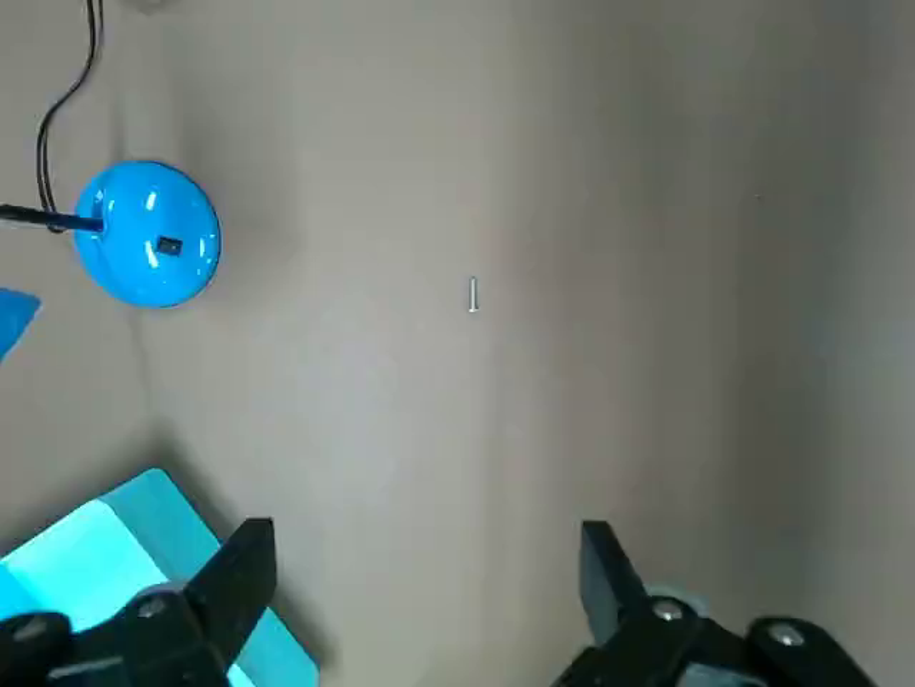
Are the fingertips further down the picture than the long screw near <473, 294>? Yes
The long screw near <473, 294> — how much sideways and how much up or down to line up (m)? Right: 0.015 m, up: 0.056 m
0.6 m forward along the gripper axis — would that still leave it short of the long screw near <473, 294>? No
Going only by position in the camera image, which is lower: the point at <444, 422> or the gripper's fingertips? The gripper's fingertips
